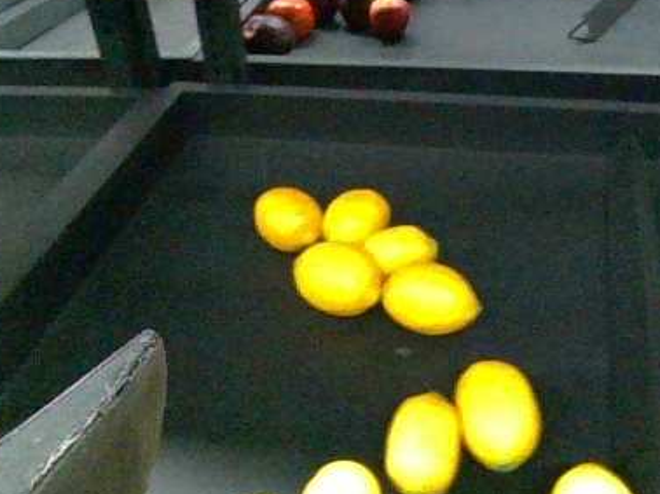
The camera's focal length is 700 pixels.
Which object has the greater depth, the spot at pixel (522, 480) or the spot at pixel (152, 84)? the spot at pixel (152, 84)
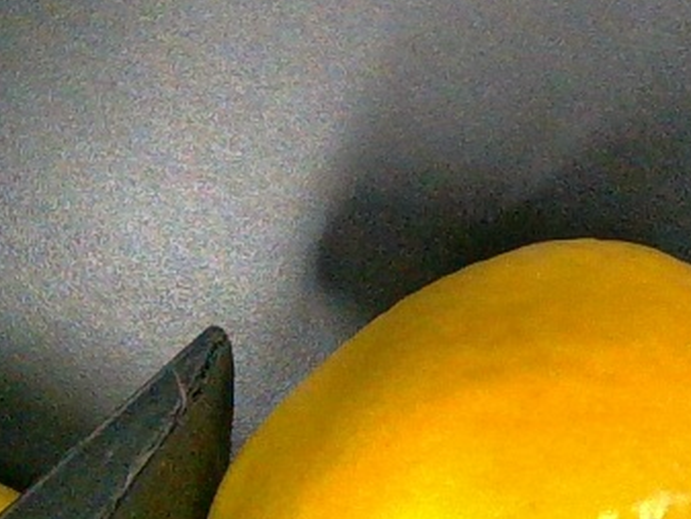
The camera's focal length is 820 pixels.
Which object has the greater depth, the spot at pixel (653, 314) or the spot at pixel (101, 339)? the spot at pixel (101, 339)
